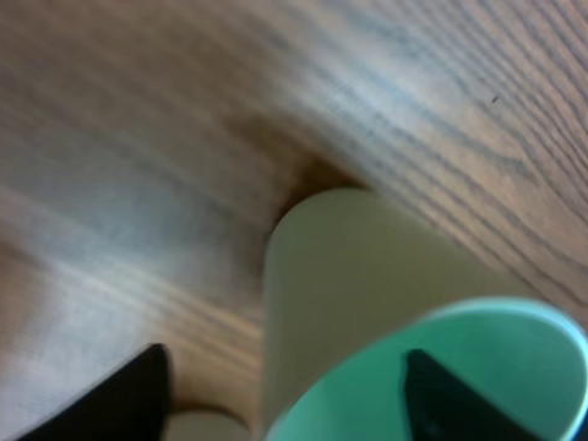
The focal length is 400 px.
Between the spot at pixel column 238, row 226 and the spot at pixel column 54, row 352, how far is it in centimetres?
9.7cm
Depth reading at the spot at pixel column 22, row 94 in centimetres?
12.1cm
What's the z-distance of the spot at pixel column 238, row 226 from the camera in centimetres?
15.3cm
